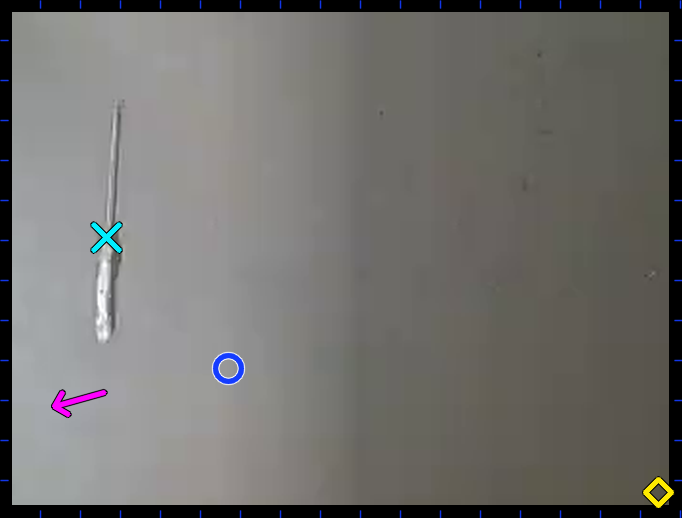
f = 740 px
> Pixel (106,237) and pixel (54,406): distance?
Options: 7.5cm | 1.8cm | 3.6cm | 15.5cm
15.5cm
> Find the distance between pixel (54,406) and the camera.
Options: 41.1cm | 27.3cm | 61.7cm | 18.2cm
61.7cm
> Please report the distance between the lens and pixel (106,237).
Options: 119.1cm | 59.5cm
59.5cm
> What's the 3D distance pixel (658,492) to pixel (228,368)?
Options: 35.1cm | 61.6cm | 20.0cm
35.1cm
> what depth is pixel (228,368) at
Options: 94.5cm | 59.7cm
59.7cm
